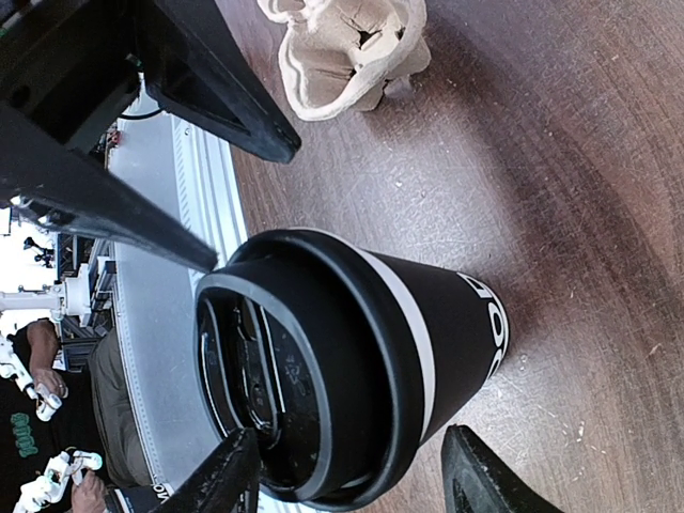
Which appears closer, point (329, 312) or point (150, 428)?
point (329, 312)

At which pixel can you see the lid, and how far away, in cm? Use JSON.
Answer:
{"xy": [278, 374], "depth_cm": 8.7}

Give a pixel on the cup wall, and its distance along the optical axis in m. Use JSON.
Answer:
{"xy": [449, 321], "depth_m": 0.109}

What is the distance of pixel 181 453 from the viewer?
43.9 cm

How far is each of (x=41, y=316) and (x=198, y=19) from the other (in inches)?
44.81

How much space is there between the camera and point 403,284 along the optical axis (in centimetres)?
9.5

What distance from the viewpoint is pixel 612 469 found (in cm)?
12.2

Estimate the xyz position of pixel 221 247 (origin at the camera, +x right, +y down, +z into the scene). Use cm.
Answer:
(-12.6, -0.7, 34.9)

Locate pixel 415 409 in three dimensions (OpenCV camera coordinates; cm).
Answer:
(1.5, 3.5, 7.6)

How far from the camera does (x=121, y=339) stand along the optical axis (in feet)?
2.119

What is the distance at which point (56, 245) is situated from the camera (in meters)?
2.589

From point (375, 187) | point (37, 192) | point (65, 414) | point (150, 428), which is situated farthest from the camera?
point (65, 414)

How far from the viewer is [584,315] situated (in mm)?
142

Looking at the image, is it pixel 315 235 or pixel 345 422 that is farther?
pixel 315 235

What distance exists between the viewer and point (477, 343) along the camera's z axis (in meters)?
0.125

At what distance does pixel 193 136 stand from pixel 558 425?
453 millimetres

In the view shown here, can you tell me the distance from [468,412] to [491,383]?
0.022 meters

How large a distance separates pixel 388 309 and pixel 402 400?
0.021 m

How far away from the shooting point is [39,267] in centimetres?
275.8
